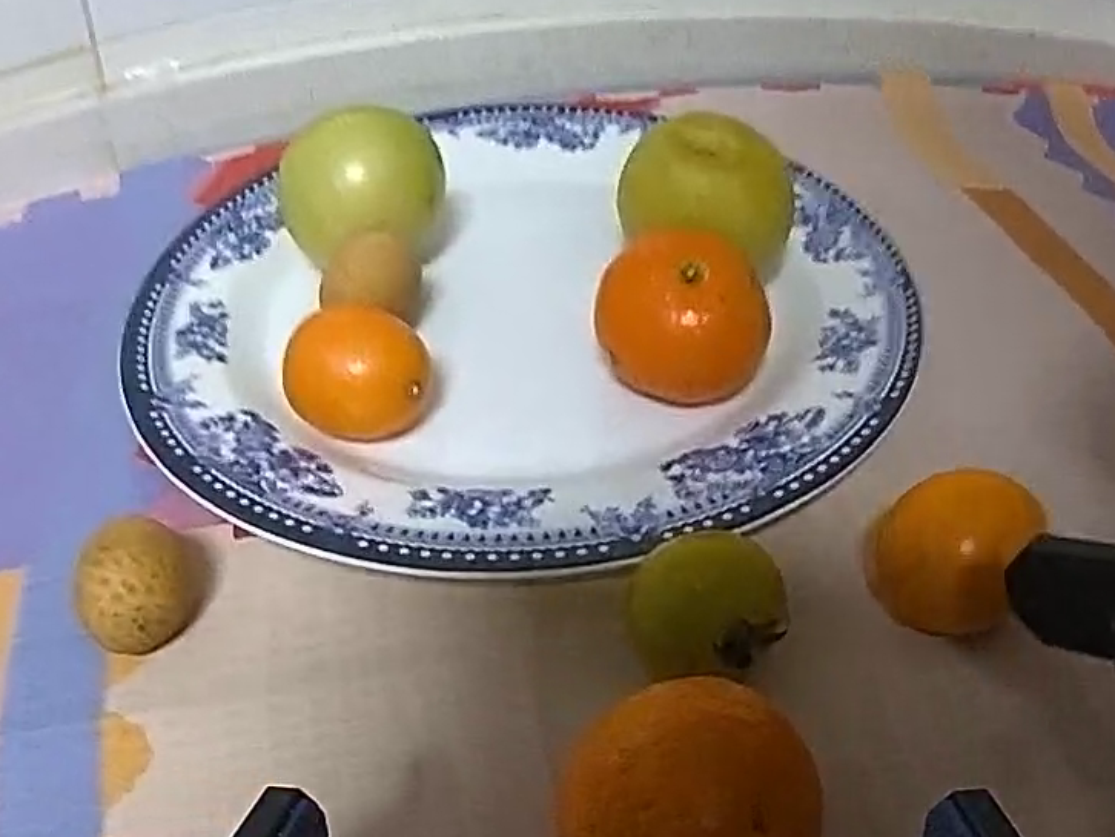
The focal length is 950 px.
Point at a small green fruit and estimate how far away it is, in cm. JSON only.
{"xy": [708, 601], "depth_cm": 16.5}
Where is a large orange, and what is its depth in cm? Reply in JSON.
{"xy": [691, 796], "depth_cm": 12.7}
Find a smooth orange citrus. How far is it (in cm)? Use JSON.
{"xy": [939, 553], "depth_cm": 17.3}
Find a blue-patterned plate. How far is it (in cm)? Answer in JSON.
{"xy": [538, 470], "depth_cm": 21.0}
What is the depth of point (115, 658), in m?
0.178
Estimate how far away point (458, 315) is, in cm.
25.1
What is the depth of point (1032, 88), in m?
0.366
